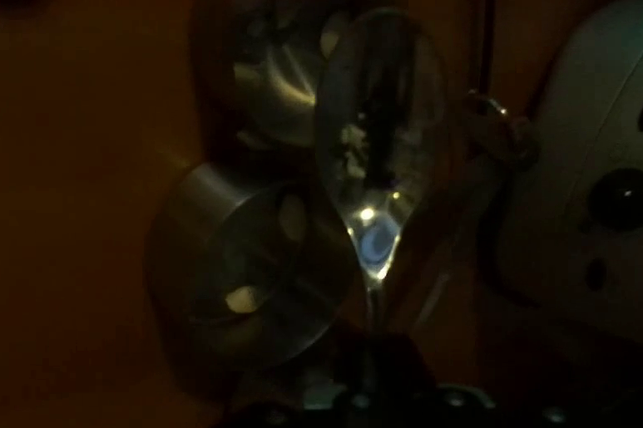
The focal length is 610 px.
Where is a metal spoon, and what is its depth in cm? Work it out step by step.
Pixel: (382, 91)
Edges: (319, 172), (434, 170)
Span in pixels = sqrt((434 - 319)^2 + (172 - 170)^2) = 115 px
True span: about 3.0 cm
Distance = focal length * true span / span in pixels = 610 * 3.0 / 115 = 15.9 cm
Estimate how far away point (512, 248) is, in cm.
29.9
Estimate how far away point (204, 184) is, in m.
0.198
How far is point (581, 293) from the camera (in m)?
0.275
